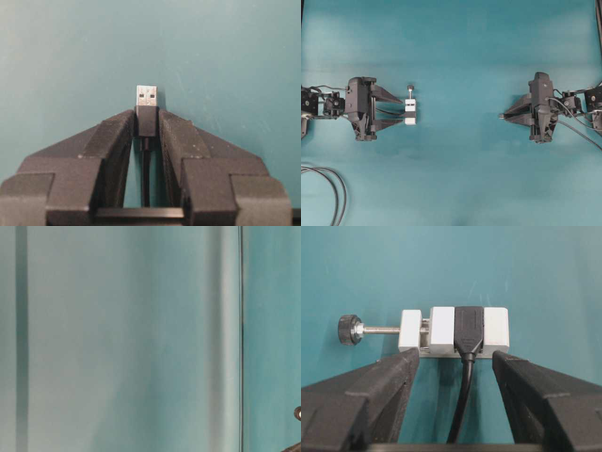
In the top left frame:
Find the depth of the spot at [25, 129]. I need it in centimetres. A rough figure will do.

Close to 17 centimetres.

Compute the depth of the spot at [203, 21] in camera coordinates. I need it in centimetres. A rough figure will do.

Around 17 centimetres.

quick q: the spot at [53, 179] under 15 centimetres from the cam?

yep

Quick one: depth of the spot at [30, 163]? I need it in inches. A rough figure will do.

Looks like 3 inches.

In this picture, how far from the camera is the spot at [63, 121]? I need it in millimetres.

Depth: 163 millimetres.

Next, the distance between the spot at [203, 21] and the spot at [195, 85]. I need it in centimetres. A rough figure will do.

Roughly 4 centimetres in a straight line.

